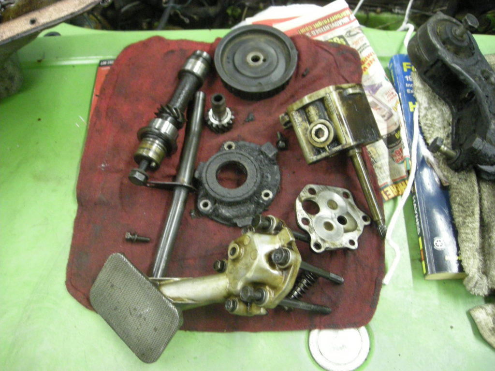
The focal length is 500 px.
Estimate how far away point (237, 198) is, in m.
0.537
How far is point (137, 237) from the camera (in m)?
0.522
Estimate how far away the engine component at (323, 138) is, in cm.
55.4
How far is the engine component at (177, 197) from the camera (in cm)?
55.0
